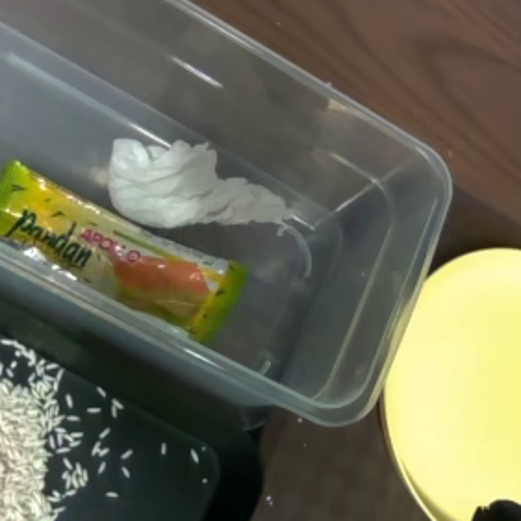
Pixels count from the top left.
Set the gripper width for the white tissue: how wide is it? Round it. Tell me briefly. -> The white tissue: about 4 centimetres.
From end to end, how long is the white tissue? Round it. Tell me briefly. -> 8 centimetres or so.
I want to know how far the white tissue is from the camera. Round it. Tell me briefly. -> 31 centimetres or so.
